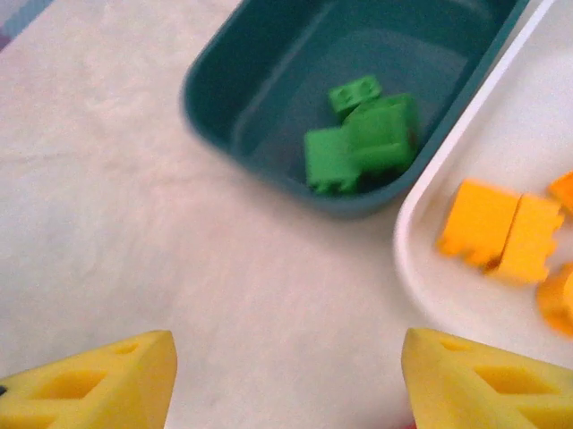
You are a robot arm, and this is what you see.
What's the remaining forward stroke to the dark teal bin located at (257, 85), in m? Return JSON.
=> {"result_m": 0.240}
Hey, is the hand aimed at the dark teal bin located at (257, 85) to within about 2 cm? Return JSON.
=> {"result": false}
